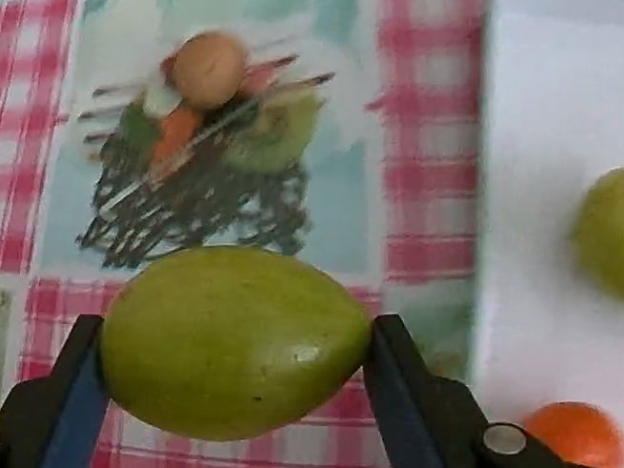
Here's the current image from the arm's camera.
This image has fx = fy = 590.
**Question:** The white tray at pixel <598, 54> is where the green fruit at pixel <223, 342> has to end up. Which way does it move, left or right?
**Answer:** right

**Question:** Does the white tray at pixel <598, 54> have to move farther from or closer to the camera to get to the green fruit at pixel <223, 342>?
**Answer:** closer

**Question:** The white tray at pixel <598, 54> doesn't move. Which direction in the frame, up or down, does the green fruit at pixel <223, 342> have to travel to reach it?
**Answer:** up

